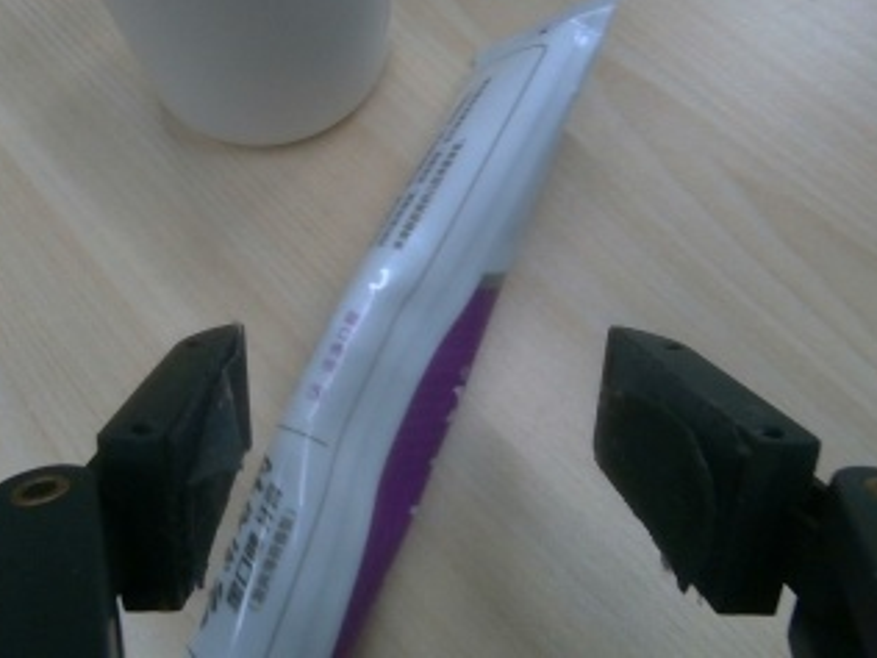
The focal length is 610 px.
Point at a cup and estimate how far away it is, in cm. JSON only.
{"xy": [259, 59], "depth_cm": 13.7}
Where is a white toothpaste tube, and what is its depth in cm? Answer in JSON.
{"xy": [367, 420], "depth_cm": 12.1}
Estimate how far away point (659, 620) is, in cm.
13.4
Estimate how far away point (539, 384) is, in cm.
15.0
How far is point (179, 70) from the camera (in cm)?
14.1
